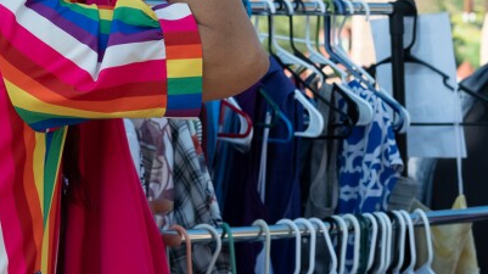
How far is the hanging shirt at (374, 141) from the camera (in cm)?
312.1
